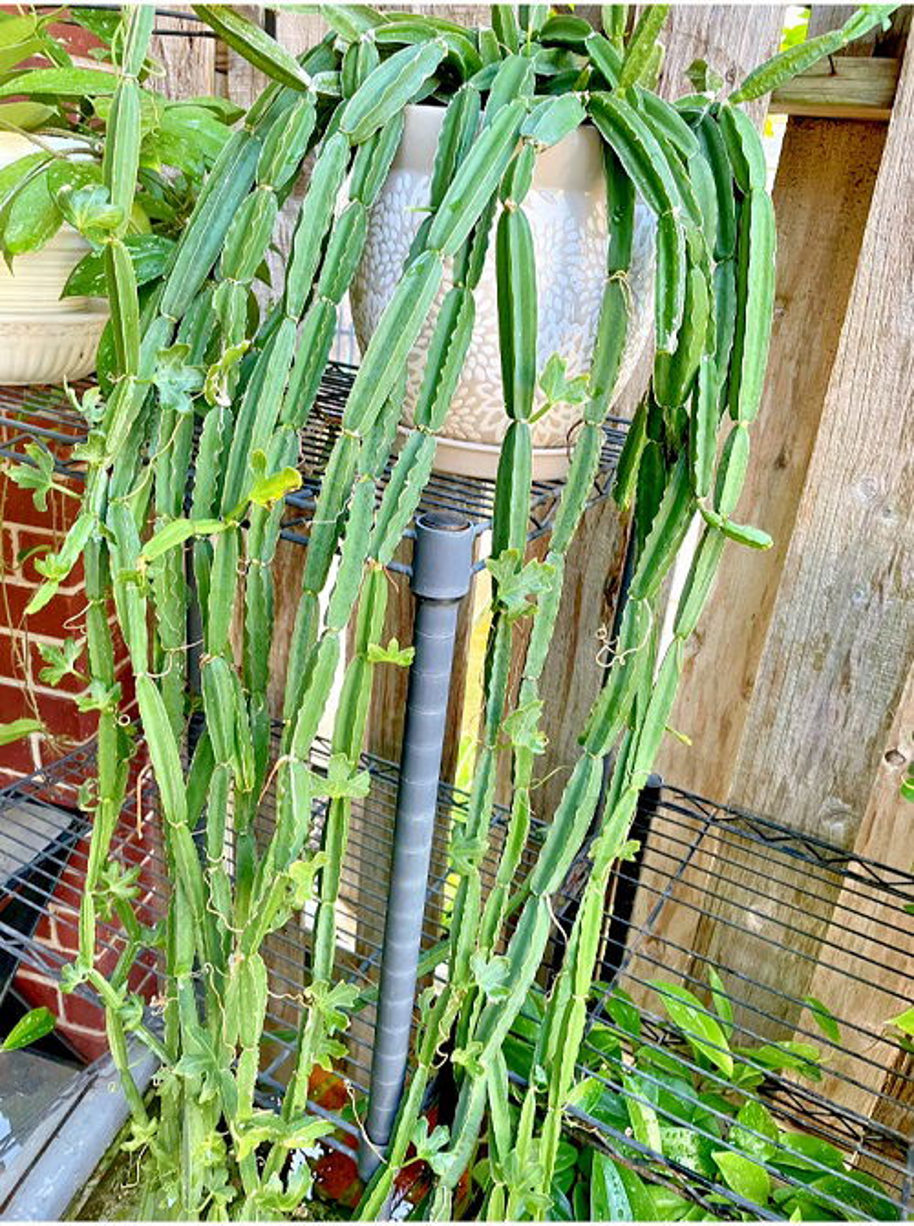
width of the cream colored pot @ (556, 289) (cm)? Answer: 23.7 centimeters
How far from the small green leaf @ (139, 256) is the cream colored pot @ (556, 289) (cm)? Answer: 30.0 centimeters
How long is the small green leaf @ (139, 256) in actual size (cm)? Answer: 8.7 centimeters
